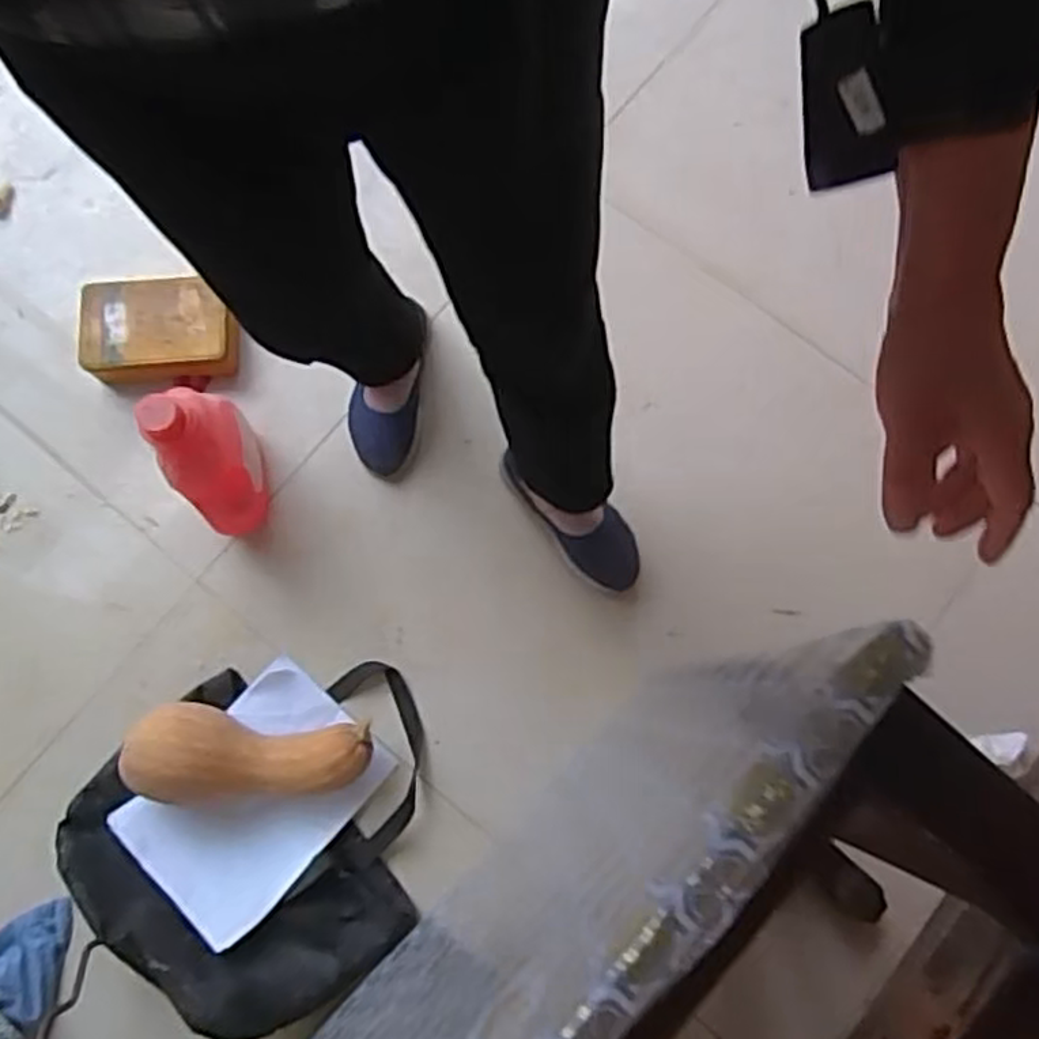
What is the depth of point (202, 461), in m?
1.028
